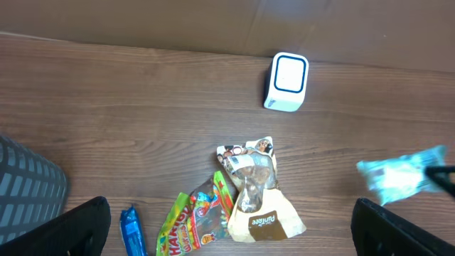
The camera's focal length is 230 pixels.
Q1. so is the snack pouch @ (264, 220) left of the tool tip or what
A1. No

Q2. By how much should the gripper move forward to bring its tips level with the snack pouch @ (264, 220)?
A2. 273mm

